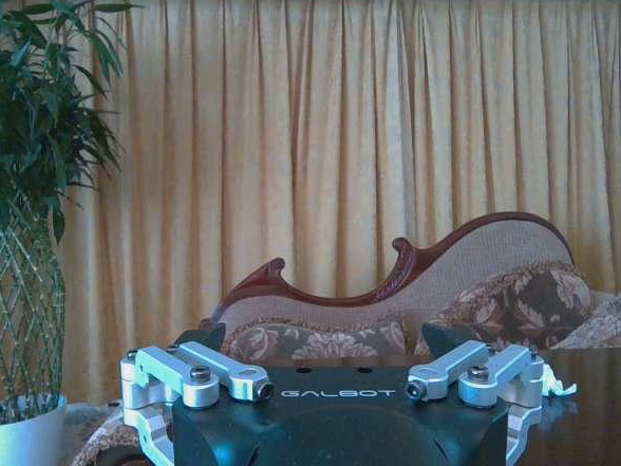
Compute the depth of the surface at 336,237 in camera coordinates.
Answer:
~238.9 centimetres
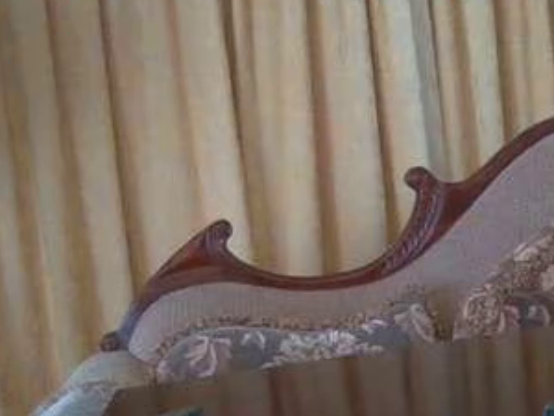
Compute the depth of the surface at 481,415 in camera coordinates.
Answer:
~57.0 centimetres
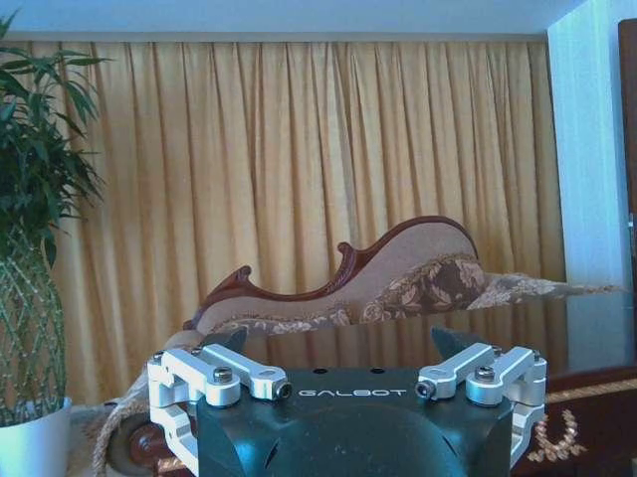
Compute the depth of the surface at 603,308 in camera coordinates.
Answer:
~93.3 centimetres
